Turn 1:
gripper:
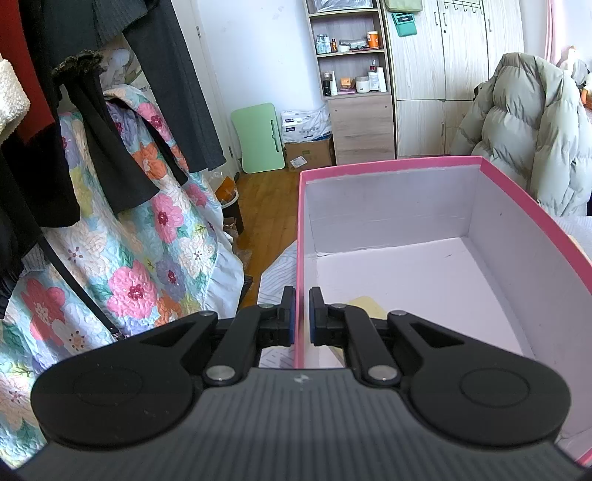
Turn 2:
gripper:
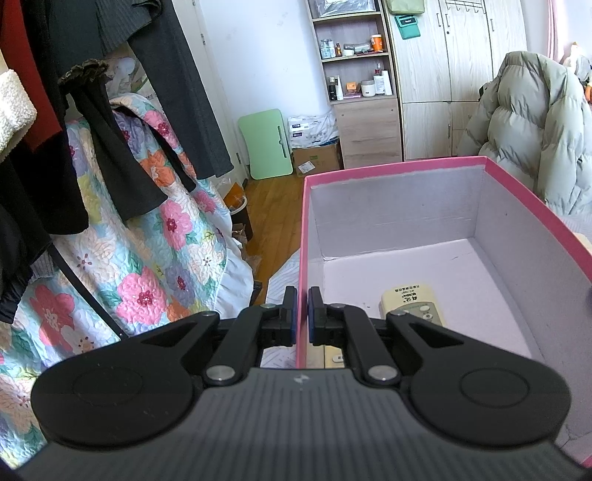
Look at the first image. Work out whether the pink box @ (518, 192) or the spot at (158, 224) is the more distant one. The spot at (158, 224).
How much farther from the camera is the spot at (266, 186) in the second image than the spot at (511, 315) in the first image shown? 209.9 cm.
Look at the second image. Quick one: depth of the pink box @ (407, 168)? 25.9 cm.
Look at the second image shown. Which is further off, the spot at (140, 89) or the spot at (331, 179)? The spot at (140, 89).
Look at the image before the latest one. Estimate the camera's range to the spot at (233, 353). 6.6 cm.
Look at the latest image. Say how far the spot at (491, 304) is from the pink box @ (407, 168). 16.5 cm.
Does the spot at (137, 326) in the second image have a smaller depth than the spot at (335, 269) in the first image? No.
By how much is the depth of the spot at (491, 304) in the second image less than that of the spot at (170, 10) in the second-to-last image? 32.8 cm.
